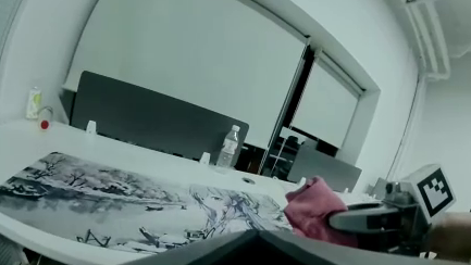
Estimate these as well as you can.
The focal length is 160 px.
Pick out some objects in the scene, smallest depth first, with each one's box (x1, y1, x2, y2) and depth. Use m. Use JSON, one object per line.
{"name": "dark gray desk divider", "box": [71, 72, 249, 164], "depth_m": 0.572}
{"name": "clear plastic bottle", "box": [216, 125, 240, 168], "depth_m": 0.723}
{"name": "dark gray desk divider", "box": [287, 146, 361, 192], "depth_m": 1.043}
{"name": "white roller blind", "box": [292, 59, 359, 148], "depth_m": 1.337}

